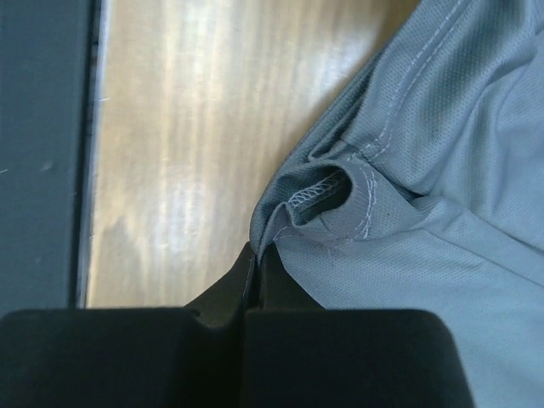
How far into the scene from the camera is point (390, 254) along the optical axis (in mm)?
155

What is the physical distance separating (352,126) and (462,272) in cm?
9.1

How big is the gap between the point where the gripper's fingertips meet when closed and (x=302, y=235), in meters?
0.019

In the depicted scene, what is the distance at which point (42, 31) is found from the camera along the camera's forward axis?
0.157 meters

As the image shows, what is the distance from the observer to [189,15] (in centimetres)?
15.6

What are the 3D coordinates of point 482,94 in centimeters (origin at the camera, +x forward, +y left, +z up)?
(14.9, -9.4, 5.0)

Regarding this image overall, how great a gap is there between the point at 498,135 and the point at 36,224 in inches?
9.23

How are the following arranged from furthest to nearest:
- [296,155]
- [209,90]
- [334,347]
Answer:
[209,90], [296,155], [334,347]

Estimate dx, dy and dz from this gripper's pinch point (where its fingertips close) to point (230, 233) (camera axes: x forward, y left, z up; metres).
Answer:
(0.028, 0.017, 0.005)

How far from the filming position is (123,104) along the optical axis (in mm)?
164

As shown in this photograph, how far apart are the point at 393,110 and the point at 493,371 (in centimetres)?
15.3

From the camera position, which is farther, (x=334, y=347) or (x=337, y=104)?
(x=337, y=104)

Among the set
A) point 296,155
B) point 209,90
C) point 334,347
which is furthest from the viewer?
point 209,90

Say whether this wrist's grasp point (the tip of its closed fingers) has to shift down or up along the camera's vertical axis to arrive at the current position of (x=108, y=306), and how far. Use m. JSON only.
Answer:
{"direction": "down", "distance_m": 0.037}

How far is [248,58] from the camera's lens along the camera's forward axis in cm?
16.0

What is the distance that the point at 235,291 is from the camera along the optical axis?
0.297 feet

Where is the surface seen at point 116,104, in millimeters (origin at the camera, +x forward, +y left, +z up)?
(164, 78, 50)

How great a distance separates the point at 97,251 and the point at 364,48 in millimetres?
172

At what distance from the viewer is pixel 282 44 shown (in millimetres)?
159

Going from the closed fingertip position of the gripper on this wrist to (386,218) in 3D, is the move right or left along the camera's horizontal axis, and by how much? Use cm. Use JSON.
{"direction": "right", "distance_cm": 5.5}

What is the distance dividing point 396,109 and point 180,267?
133mm

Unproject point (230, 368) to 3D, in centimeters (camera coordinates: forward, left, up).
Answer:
(5.5, 0.7, -2.7)

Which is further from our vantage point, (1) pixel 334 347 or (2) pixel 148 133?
(2) pixel 148 133

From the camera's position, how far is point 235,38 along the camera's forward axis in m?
0.158

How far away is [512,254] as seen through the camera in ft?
0.537

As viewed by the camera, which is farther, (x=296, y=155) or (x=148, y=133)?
(x=148, y=133)
